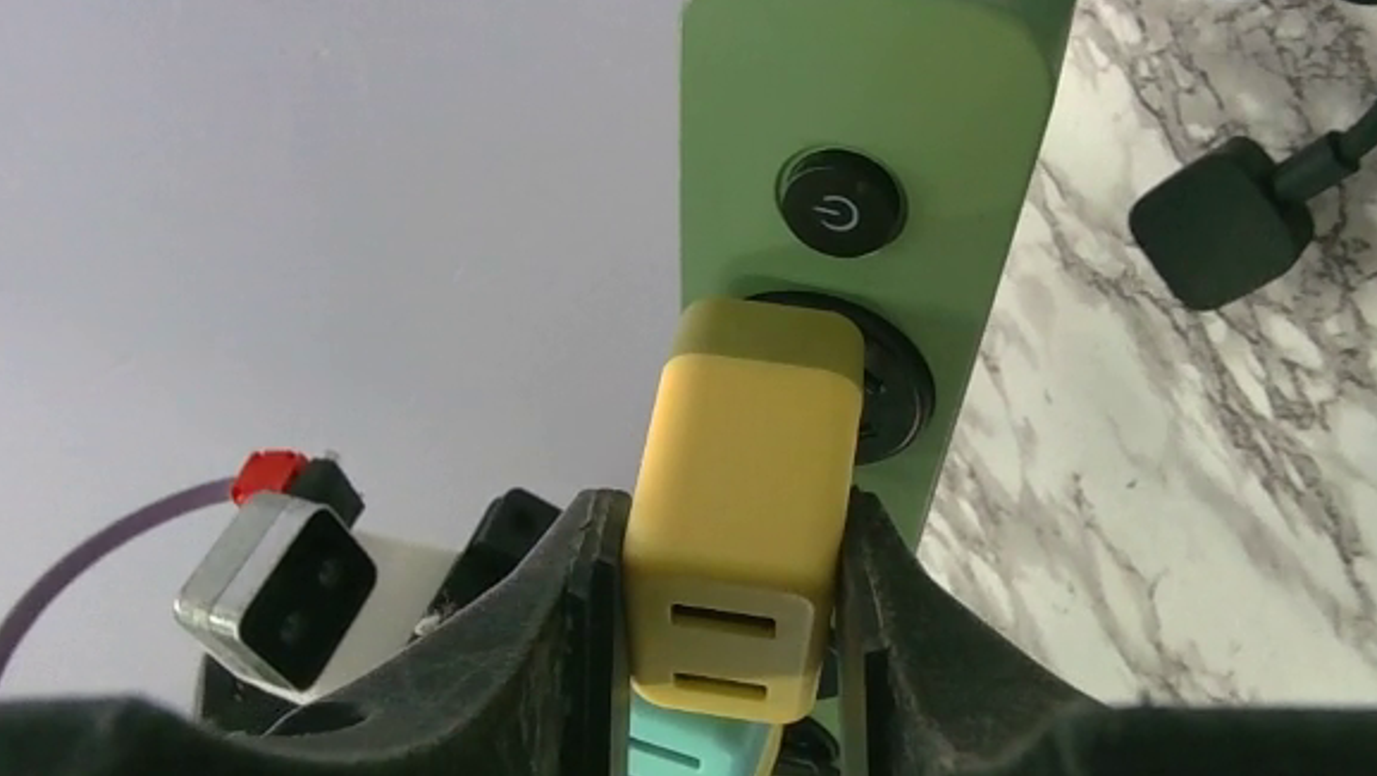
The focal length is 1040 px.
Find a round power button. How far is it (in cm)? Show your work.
Location: (841, 196)
Edges: (787, 177), (898, 232)
Size in the image = sqrt((898 - 787)^2 + (232 - 177)^2) = 124 px
Physical size: about 1.5 cm
Distance = focal length * physical size / size in the image = 1040 * 1.5 / 124 = 12.6 cm
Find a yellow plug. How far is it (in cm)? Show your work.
Location: (736, 514)
Edges: (709, 712), (767, 303)
Size in the image = sqrt((767 - 709)^2 + (712 - 303)^2) = 413 px
Physical size: about 5.4 cm
Distance = focal length * physical size / size in the image = 1040 * 5.4 / 413 = 13.6 cm
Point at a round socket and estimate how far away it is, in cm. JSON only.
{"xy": [898, 407], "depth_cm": 14.6}
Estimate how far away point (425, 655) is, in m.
0.085
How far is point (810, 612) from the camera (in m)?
0.122
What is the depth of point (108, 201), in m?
0.500
